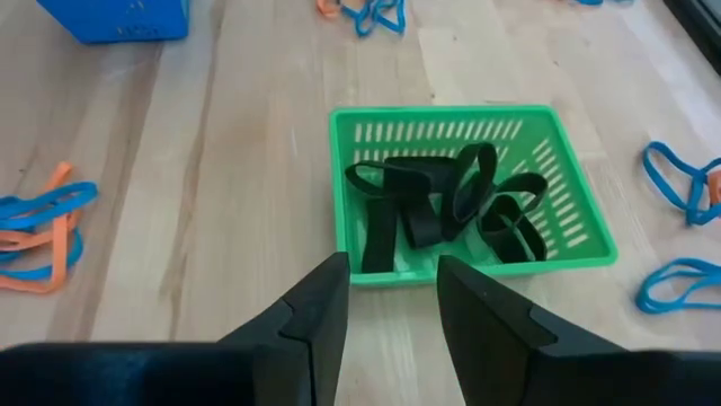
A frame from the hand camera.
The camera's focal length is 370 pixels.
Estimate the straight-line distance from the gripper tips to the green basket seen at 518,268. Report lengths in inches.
approx. 4.2in
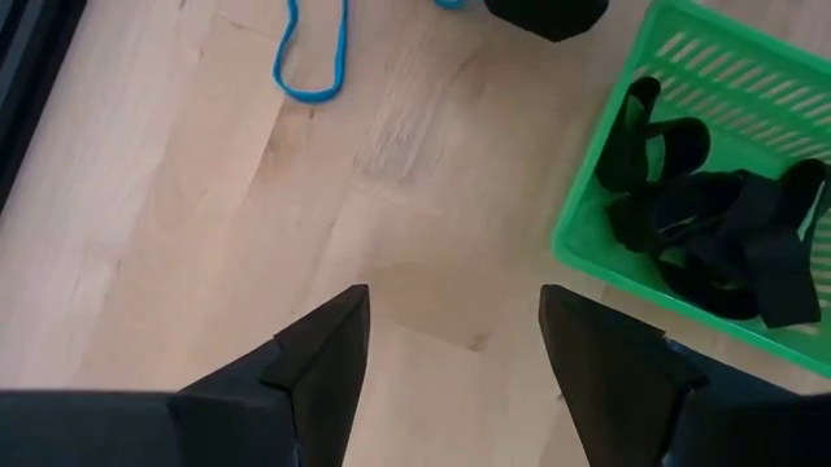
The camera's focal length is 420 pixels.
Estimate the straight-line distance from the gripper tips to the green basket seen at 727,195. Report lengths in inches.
approx. 6.4in
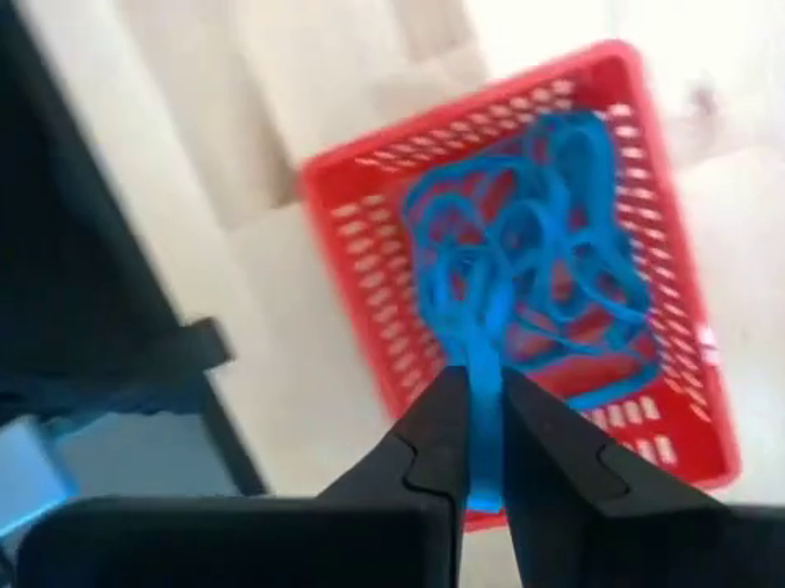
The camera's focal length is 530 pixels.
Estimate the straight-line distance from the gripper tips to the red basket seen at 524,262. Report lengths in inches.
approx. 4.1in
